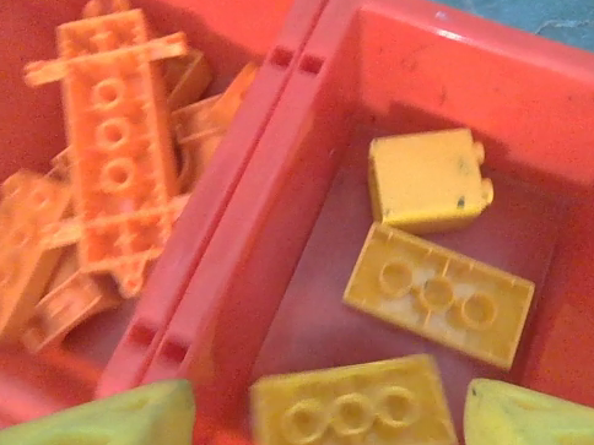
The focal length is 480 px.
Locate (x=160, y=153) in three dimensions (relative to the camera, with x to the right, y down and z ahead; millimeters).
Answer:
(-49, -25, 175)

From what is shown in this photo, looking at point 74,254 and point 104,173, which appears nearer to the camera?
point 104,173

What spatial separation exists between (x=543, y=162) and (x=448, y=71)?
5.9cm

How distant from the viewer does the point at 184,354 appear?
0.406ft

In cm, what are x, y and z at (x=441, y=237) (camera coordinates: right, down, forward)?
(6.1, 0.6, 20.0)

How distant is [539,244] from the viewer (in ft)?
0.638

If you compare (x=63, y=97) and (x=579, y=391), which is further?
(x=63, y=97)

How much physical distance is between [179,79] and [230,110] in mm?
29

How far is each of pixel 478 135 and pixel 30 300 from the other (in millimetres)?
184

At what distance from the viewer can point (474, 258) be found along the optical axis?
0.644 ft

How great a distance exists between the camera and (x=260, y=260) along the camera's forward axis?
14.7 cm

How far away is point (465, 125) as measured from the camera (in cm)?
18.1

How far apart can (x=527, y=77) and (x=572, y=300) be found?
0.078 metres

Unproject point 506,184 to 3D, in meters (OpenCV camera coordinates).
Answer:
(0.091, -0.017, 0.203)

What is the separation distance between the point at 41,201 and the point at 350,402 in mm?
140

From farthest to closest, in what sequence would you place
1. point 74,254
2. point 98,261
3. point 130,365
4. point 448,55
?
point 74,254 > point 98,261 > point 448,55 > point 130,365

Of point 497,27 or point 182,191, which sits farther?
point 182,191

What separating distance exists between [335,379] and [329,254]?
0.068 m

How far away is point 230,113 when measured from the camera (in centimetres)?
20.0

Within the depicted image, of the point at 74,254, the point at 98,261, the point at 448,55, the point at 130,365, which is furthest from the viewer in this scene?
the point at 74,254

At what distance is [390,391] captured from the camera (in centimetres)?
13.9

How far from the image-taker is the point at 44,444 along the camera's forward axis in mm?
72

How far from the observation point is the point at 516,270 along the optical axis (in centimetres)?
19.3
